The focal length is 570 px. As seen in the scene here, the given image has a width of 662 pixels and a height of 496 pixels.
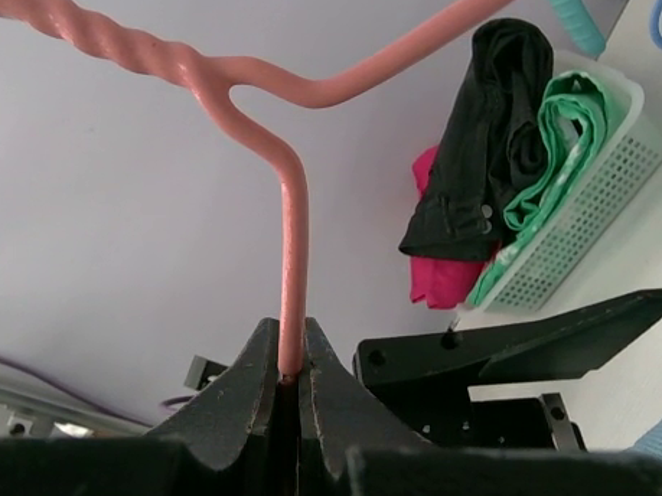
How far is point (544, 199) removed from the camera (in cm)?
65.3

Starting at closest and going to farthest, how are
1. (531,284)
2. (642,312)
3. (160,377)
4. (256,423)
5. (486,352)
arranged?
(256,423)
(642,312)
(486,352)
(531,284)
(160,377)

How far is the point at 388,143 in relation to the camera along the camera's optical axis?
918mm

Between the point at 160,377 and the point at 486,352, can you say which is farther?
the point at 160,377

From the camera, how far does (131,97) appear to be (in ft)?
2.653

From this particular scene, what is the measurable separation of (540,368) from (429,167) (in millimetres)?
693

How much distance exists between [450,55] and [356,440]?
0.907 metres

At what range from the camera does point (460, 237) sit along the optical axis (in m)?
0.716

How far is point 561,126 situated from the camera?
2.082 ft

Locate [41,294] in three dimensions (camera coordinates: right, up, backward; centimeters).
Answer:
(-45.4, -7.3, -86.0)

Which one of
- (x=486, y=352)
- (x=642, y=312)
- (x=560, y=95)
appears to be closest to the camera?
(x=642, y=312)

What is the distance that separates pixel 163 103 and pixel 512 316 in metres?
0.592

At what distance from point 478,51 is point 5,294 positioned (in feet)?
2.514

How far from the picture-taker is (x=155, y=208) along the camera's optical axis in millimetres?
862

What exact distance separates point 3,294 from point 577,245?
0.830 m

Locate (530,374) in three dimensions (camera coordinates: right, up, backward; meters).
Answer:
(0.083, -0.053, -0.239)

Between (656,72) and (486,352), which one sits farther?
(656,72)

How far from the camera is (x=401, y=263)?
0.986 meters

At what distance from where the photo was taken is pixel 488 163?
0.693 meters

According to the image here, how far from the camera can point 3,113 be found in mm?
774

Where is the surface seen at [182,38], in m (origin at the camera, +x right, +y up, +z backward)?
(-0.214, 0.302, -0.801)

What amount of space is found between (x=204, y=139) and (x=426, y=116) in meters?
0.356

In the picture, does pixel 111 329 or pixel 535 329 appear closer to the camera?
pixel 535 329
